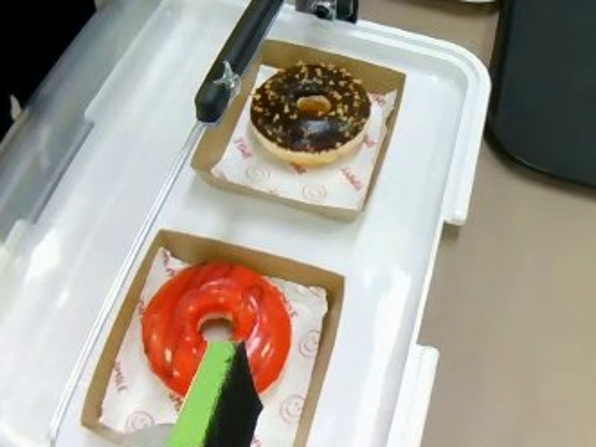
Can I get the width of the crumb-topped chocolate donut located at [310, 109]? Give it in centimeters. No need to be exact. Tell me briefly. Probably around 9 centimetres.
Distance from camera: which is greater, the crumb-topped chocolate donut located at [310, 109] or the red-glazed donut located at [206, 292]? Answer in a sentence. It would be the crumb-topped chocolate donut.
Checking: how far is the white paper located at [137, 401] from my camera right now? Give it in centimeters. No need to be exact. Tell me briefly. Around 36 centimetres.
